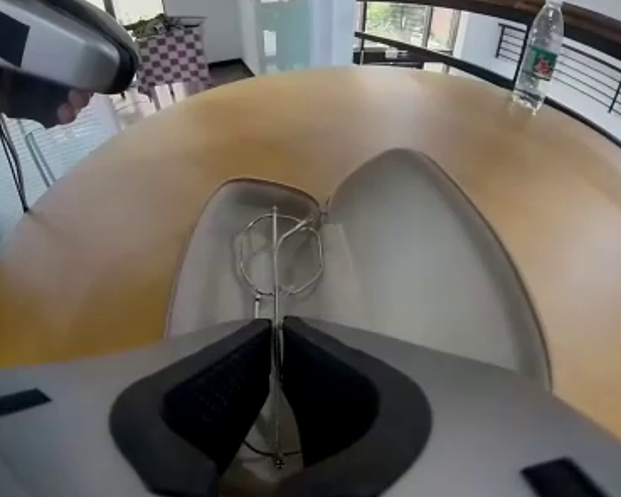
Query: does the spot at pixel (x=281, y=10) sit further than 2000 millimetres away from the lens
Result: nope
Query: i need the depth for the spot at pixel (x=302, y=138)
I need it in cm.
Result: 27.4 centimetres
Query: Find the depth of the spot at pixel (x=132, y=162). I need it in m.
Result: 0.245 metres
